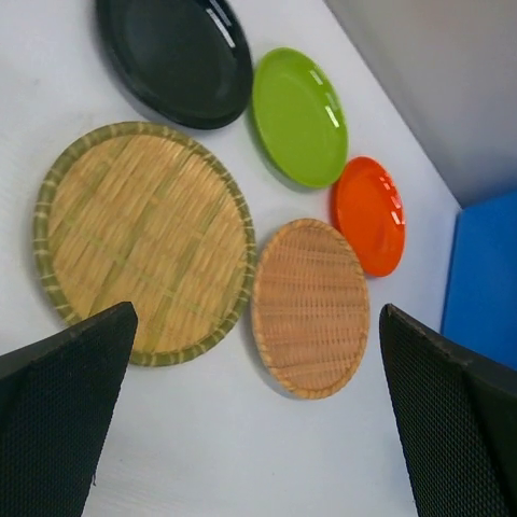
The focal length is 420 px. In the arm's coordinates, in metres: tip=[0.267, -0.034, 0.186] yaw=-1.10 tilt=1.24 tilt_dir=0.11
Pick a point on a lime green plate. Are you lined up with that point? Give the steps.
Lime green plate: pixel (296, 108)
Going straight down, the gripper lands at: (65, 325)
Error right in the picture ~ 0.209 m
Error up in the picture ~ 0.241 m
Picture right, in the arm's axes = (cos(yaw), sin(yaw)) = (cos(-1.10), sin(-1.10)) = (0.454, -0.891)
Picture up, in the arm's axes = (-sin(yaw), cos(yaw)) = (0.891, 0.454)
Move = error right * picture right + error up * picture up = 0.209 * (0.454, -0.891) + 0.241 * (0.891, 0.454) = (0.310, -0.077) m
New position = tip + move = (0.267, -0.034) + (0.310, -0.077) = (0.577, -0.111) m
Distance to move = sqrt(0.310**2 + (-0.077)**2) = 0.319 m
Lined up (within 0.02 m)? 0.319 >= 0.02, so no
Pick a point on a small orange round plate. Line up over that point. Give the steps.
Small orange round plate: pixel (368, 215)
Going straight down, the gripper lands at: (65, 325)
Error right in the picture ~ 0.345 m
Error up in the picture ~ 0.152 m
Picture right, in the arm's axes = (cos(yaw), sin(yaw)) = (cos(-1.10), sin(-1.10)) = (0.454, -0.891)
Picture up, in the arm's axes = (-sin(yaw), cos(yaw)) = (0.891, 0.454)
Move = error right * picture right + error up * picture up = 0.345 * (0.454, -0.891) + 0.152 * (0.891, 0.454) = (0.292, -0.238) m
New position = tip + move = (0.267, -0.034) + (0.292, -0.238) = (0.559, -0.272) m
Distance to move = sqrt(0.292**2 + (-0.238)**2) = 0.377 m
Lined up already (within 0.02 m)? 0.377 >= 0.02, so no
